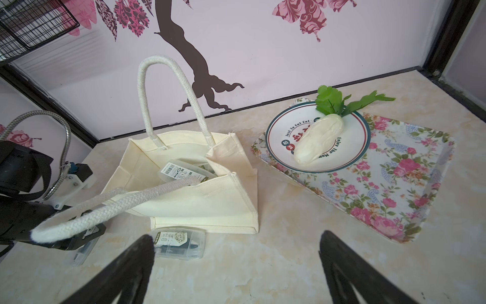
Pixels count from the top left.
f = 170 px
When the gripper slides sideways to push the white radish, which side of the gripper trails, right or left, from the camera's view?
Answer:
left
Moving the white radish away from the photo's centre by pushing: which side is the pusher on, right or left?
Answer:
left
